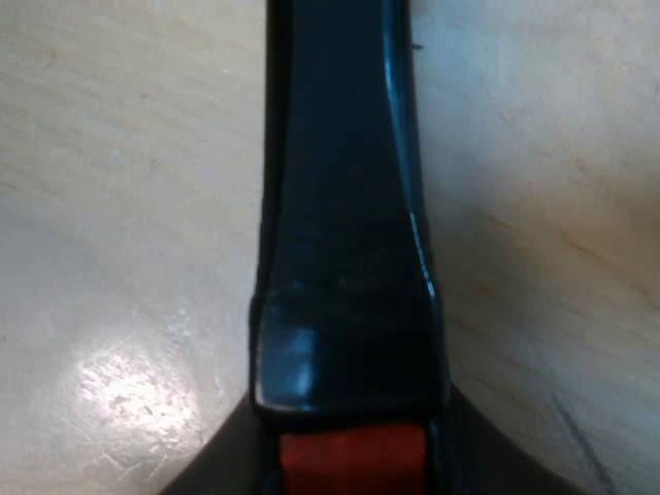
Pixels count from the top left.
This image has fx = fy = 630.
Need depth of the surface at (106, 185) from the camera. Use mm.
Close to 140 millimeters.
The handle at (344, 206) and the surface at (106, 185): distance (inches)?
Roughly 3.0 inches.
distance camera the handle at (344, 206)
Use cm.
About 8.5 centimeters.
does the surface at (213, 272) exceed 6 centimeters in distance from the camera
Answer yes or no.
Yes
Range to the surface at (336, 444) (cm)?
The depth is 8.2 centimeters.
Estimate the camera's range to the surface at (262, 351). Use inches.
3.2 inches, roughly.
